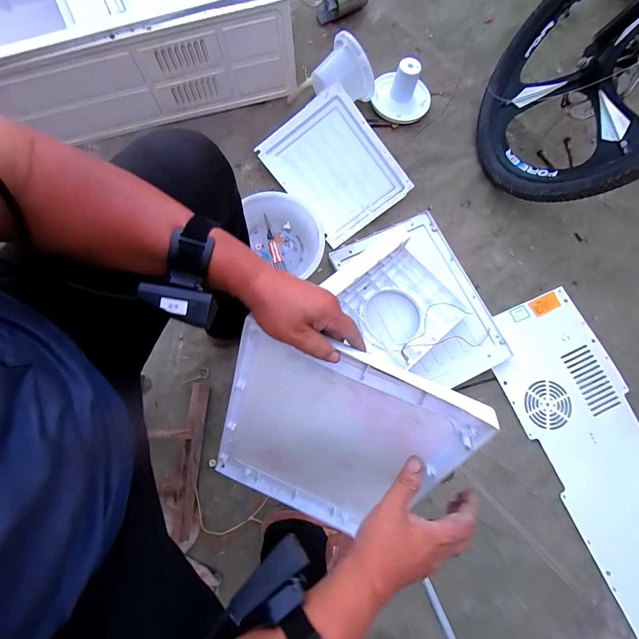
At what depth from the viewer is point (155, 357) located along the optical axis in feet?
2.425

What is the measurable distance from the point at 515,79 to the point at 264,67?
0.680 metres

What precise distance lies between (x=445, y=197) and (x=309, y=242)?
0.406 m

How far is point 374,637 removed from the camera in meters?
0.619

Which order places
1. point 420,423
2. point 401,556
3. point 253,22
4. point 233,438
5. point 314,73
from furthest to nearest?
point 314,73, point 253,22, point 233,438, point 420,423, point 401,556

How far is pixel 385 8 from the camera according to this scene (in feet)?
3.302

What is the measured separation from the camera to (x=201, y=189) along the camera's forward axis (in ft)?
1.432

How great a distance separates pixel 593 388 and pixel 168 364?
102.6 centimetres

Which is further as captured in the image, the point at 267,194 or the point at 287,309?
the point at 267,194

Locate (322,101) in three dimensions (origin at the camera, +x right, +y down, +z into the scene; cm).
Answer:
(0.9, -59.0, 84.7)

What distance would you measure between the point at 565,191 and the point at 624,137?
0.414 feet

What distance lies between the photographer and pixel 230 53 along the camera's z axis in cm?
82.6

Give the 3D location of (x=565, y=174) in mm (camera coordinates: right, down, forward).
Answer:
(578, -340, 735)

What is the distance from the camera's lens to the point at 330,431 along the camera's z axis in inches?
17.73

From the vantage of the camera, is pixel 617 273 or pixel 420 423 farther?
pixel 617 273

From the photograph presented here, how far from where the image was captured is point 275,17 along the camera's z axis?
77.4cm

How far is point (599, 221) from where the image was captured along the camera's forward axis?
852 millimetres

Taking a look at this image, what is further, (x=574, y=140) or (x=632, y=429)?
(x=574, y=140)

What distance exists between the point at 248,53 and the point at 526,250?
0.916m

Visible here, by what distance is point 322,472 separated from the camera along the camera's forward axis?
1.627 feet

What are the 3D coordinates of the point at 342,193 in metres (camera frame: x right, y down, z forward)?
(0.063, -0.354, 0.878)

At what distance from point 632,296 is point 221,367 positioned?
1.084 m

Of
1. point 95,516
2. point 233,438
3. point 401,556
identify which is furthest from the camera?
point 233,438
